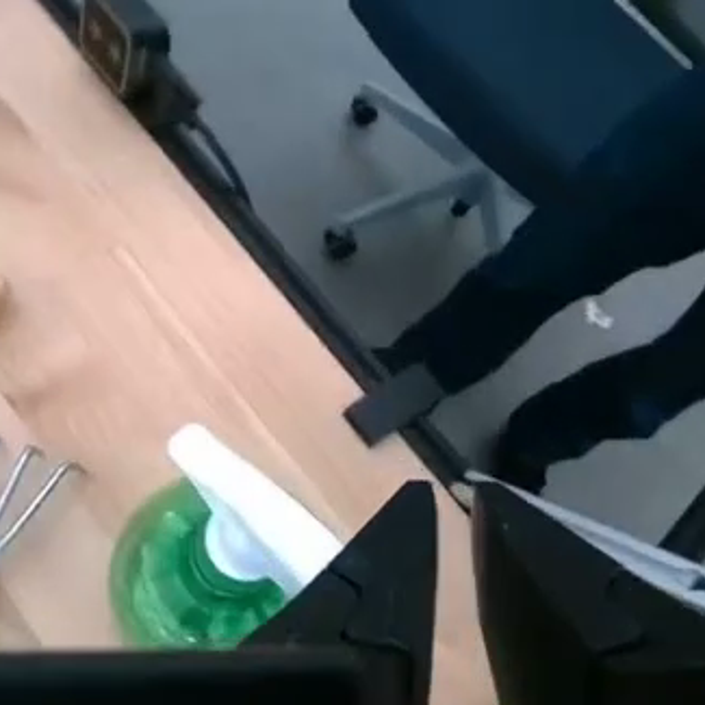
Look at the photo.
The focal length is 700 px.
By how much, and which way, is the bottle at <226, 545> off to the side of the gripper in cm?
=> 6 cm to the left
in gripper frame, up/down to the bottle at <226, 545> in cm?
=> 6 cm down
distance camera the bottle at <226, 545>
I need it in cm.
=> about 22 cm
